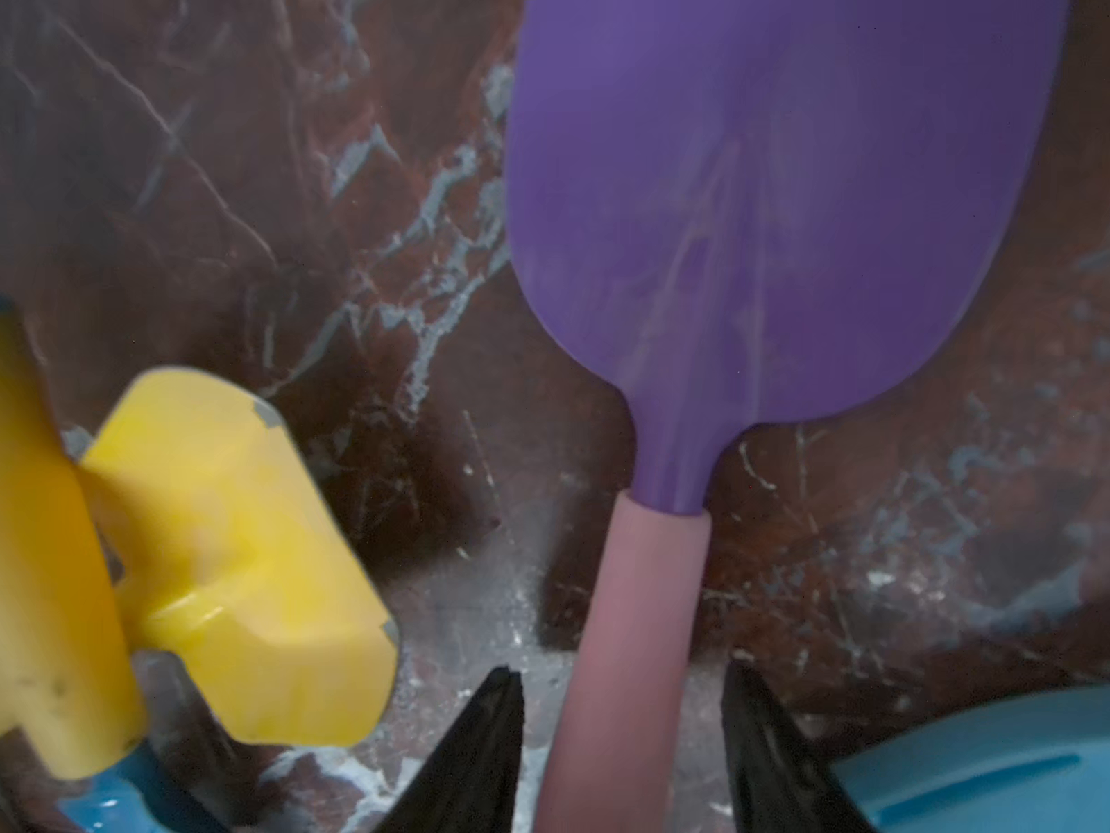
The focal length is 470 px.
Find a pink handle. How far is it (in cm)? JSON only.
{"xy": [615, 744], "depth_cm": 7.6}
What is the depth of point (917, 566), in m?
0.084
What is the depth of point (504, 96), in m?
0.081
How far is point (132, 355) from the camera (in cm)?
11.0
